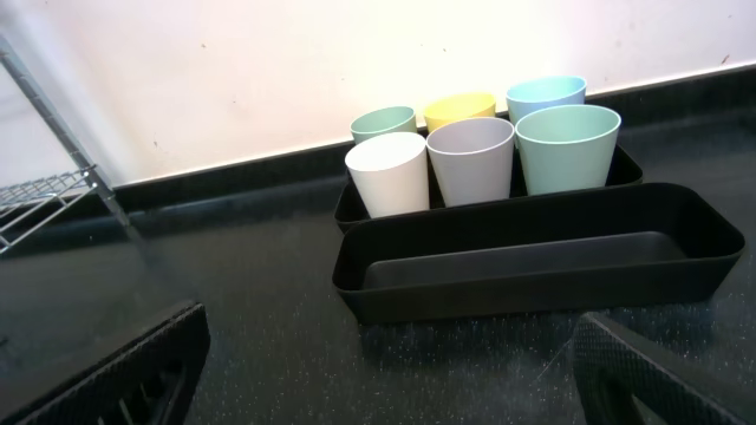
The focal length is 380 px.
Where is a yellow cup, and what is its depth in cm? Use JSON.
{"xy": [466, 105], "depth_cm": 46.9}
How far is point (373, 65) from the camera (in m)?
0.49
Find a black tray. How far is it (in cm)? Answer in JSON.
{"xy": [631, 246], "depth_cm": 30.2}
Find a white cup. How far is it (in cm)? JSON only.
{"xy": [376, 152], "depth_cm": 38.7}
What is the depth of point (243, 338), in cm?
32.6
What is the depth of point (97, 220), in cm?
66.6
